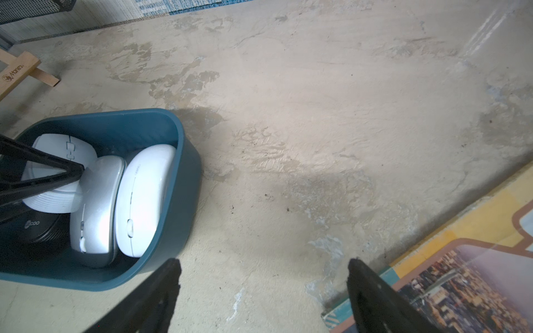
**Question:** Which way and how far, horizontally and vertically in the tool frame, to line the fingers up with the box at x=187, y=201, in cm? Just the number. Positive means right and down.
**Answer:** (-8.4, 3.6)

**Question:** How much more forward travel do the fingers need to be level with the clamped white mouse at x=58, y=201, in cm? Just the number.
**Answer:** 10.7

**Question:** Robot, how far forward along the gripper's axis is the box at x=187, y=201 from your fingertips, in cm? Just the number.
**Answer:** 10.3

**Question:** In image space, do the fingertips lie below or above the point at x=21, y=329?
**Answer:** above

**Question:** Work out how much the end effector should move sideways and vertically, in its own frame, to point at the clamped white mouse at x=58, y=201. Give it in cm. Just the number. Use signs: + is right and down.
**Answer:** (-23.3, 4.1)

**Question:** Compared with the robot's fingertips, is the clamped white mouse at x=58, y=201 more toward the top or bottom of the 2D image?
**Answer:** top

